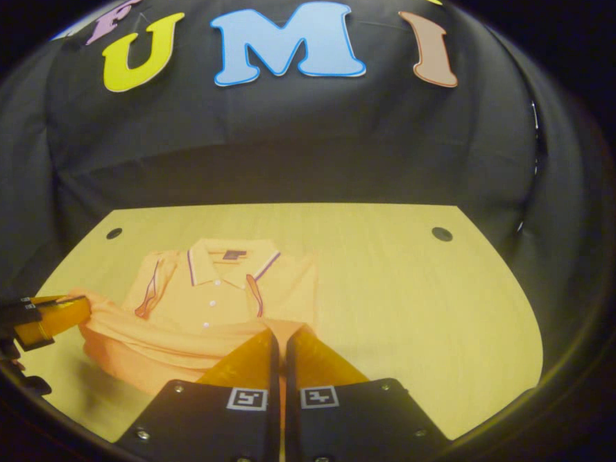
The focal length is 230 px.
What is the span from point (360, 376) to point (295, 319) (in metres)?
0.197

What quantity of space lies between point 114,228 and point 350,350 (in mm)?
646

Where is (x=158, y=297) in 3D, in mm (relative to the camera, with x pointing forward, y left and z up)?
(279, 233, -120)

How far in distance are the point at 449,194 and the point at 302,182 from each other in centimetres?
42.7

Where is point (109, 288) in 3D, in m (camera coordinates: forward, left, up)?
(0.279, 0.369, -0.126)

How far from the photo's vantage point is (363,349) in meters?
0.242

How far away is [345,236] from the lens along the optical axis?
0.436 m

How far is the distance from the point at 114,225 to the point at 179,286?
0.389 m

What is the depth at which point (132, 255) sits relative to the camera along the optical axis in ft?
1.185

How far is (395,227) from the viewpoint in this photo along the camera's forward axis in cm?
46.0

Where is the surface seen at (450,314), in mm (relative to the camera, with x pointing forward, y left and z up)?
(274, -229, -144)

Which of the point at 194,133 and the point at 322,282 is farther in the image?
the point at 194,133

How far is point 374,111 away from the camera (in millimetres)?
426

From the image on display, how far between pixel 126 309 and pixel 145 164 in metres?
0.450

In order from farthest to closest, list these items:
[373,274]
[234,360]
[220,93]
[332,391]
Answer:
[220,93]
[373,274]
[234,360]
[332,391]

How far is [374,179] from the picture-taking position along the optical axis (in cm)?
52.4

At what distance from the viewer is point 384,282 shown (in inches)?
13.24

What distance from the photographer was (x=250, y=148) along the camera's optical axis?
470 millimetres

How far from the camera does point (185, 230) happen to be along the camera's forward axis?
0.443 meters

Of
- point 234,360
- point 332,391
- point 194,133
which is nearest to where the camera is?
point 332,391

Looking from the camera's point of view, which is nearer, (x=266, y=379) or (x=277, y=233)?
(x=266, y=379)

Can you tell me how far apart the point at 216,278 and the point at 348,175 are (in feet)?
1.284
